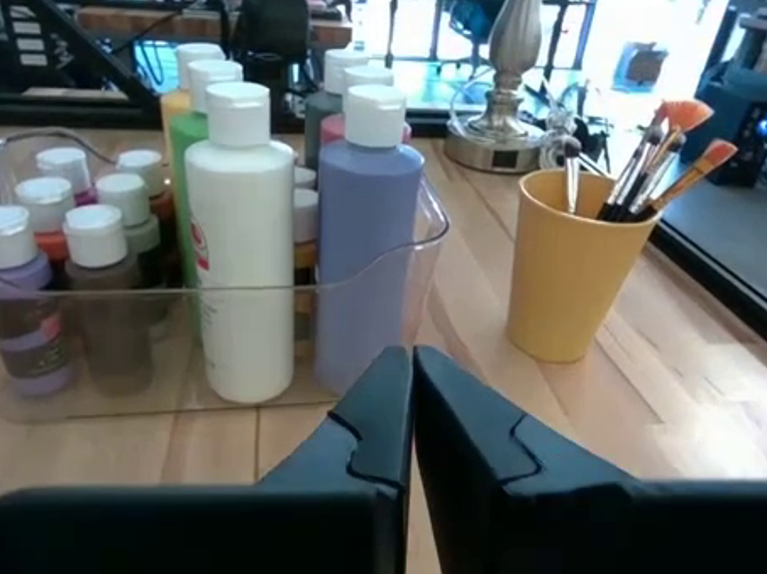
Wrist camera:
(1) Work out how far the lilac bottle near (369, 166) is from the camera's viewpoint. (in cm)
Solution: Approx. 24.2 cm.
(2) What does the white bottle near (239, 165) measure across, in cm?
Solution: Approx. 4.4 cm.
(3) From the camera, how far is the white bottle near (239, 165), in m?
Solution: Approx. 0.229 m.
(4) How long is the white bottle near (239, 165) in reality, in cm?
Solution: Approx. 16.2 cm.
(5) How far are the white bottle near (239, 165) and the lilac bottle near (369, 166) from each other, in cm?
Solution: Approx. 5.6 cm.
